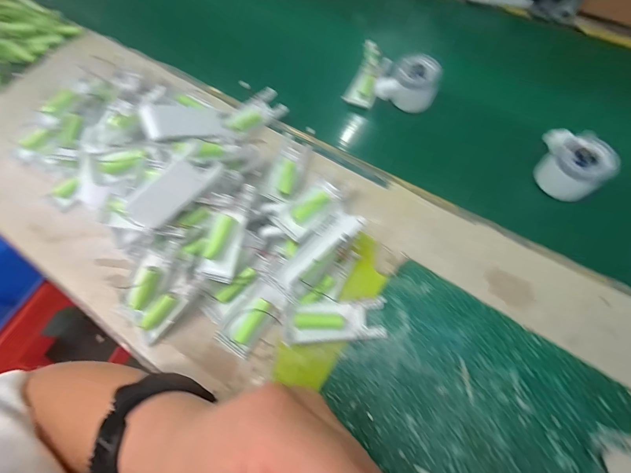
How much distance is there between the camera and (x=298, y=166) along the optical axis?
383mm

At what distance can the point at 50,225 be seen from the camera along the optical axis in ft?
1.289

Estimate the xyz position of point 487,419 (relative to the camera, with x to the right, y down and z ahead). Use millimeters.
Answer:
(161, 171, 277)

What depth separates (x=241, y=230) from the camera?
0.316 meters

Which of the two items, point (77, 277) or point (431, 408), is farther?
point (77, 277)

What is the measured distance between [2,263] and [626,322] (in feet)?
3.457

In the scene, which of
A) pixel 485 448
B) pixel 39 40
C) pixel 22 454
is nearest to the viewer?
pixel 22 454

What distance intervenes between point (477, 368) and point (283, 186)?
28.6cm

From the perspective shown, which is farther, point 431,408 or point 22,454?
point 431,408

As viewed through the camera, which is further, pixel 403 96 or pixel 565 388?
pixel 403 96

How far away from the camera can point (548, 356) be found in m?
0.295

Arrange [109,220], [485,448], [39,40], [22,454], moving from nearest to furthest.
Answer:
[22,454] < [485,448] < [109,220] < [39,40]

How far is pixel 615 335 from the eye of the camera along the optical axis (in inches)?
15.13

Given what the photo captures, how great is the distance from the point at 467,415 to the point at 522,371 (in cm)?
7.2

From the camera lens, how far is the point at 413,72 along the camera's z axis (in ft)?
1.347

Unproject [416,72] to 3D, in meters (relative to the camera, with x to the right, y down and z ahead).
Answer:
(0.139, -0.226, 0.408)

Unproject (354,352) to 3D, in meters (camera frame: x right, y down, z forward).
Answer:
(0.040, 0.120, 0.307)

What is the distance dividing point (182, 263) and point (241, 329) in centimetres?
9.1

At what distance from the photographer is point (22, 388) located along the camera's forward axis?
200 millimetres

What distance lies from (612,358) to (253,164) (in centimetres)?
51.8

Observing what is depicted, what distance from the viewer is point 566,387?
0.283 meters

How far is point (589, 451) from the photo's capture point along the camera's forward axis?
0.855 ft

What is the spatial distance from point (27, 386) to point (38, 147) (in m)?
0.380
